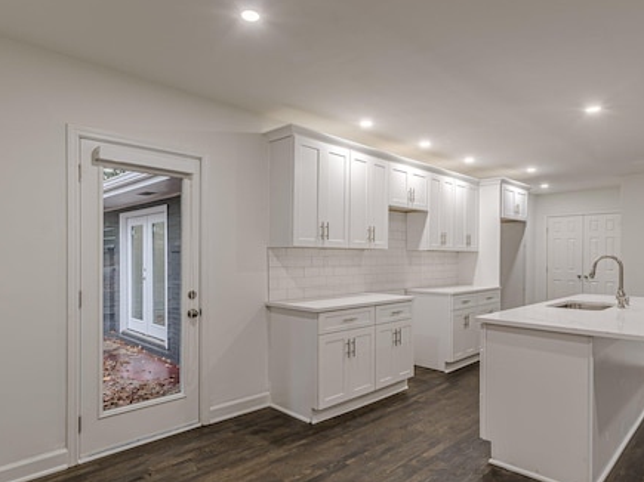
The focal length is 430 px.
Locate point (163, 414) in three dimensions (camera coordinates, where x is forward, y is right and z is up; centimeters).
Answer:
(321, -118, -131)

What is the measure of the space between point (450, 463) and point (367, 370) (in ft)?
3.92

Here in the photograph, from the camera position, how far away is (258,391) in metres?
3.77

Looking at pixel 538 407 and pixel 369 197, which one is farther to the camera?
pixel 369 197

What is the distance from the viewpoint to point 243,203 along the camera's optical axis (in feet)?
12.3

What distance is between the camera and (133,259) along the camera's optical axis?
3.19 m

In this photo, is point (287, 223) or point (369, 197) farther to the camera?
point (369, 197)

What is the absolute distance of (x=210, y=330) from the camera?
347 cm

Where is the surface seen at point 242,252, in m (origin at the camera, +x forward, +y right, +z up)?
(3.71, -0.68, -0.10)

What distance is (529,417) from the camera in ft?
8.32

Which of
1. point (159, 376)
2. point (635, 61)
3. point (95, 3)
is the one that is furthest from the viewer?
point (159, 376)

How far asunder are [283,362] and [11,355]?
191 cm

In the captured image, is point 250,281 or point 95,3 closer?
point 95,3

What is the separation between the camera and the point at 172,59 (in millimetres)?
2892

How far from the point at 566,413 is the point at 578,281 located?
6.02 meters

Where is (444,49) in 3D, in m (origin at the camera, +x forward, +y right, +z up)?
(2.67, 0.76, 1.18)

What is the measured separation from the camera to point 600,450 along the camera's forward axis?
7.91 feet

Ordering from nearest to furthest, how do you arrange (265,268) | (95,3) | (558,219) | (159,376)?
1. (95,3)
2. (159,376)
3. (265,268)
4. (558,219)

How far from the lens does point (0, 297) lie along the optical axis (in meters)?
2.59

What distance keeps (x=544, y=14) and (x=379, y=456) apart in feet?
9.23

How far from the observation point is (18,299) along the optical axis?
8.68ft

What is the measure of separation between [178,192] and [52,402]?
165 cm

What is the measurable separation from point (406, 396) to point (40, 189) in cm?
339
